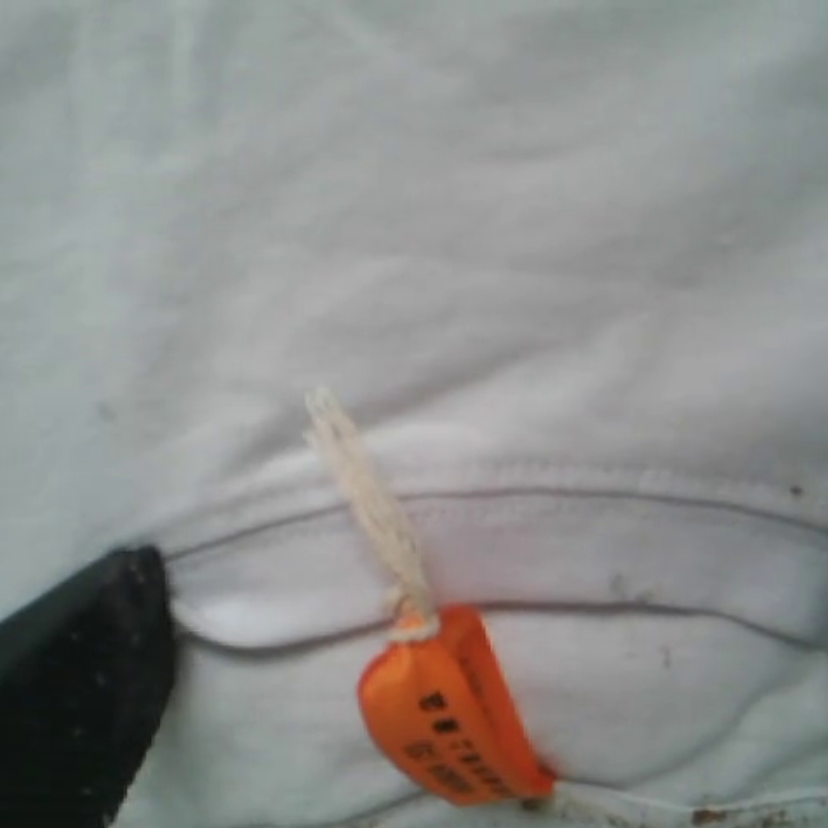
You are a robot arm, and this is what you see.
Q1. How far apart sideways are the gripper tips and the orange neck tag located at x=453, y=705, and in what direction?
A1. left 6 mm

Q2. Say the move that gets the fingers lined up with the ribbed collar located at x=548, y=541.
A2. right 6 mm, then up 8 mm

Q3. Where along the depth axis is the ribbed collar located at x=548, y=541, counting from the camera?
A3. 120 mm

